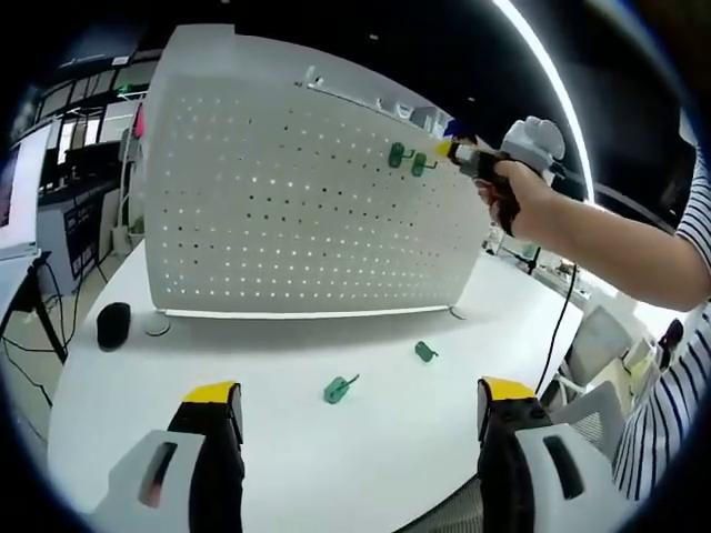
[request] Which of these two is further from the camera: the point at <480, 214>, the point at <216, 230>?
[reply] the point at <480, 214>
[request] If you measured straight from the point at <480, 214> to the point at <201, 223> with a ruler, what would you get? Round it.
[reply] about 0.57 metres
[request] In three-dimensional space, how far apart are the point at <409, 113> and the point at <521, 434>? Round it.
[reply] about 3.12 metres
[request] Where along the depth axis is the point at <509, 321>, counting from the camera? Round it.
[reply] about 0.65 metres
